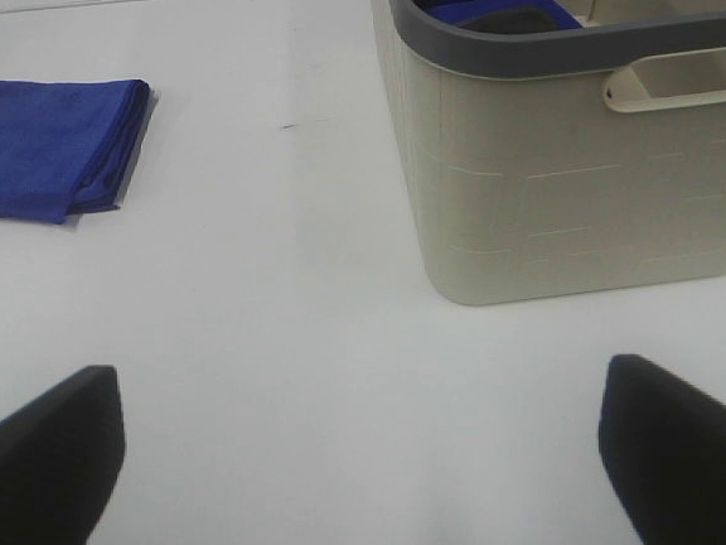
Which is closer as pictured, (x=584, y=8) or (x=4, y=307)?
(x=4, y=307)

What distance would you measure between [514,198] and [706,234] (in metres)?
0.13

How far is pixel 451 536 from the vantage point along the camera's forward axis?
34.5 centimetres

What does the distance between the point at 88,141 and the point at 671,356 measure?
46.6 centimetres

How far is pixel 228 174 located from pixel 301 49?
0.582 ft

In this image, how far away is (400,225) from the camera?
0.47 m

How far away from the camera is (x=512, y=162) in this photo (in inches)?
12.06

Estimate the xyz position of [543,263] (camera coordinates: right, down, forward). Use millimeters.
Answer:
(110, -6, 386)

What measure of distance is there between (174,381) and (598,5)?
20.11 inches

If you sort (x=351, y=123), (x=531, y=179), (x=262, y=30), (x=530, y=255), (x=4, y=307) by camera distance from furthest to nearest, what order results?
(x=262, y=30) > (x=351, y=123) > (x=4, y=307) > (x=530, y=255) > (x=531, y=179)

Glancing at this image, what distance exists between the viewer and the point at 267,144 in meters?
0.54

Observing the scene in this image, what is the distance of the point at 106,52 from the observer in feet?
2.06

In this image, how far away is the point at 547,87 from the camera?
0.877 ft

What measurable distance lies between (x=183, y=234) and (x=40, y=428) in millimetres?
401

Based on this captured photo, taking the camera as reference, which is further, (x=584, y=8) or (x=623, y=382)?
(x=584, y=8)

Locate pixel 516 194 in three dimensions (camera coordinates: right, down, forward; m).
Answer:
(0.079, -0.040, 0.327)

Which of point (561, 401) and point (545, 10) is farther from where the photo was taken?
point (545, 10)

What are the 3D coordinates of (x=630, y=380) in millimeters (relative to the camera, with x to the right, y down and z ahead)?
(46, 18, 111)

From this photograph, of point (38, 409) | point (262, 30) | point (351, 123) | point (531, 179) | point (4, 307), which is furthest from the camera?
point (262, 30)

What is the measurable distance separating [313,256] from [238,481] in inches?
6.46

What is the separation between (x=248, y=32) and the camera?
25.07 inches

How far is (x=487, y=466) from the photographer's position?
366 millimetres

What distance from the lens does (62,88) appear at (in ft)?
1.88
